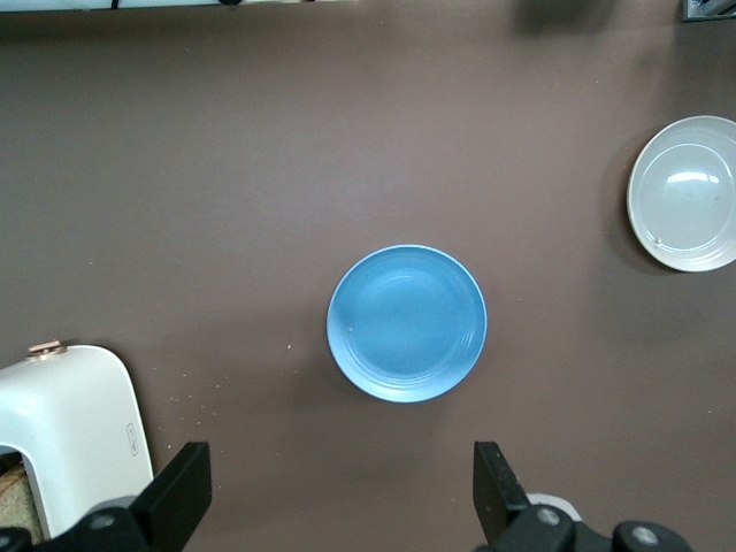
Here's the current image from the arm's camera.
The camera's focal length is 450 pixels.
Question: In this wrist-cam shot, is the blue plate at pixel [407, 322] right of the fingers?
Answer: Yes.

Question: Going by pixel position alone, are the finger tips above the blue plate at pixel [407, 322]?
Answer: No.

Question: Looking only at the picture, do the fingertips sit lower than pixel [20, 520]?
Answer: No.

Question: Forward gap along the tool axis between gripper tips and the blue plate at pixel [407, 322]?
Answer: 40.1 cm forward.

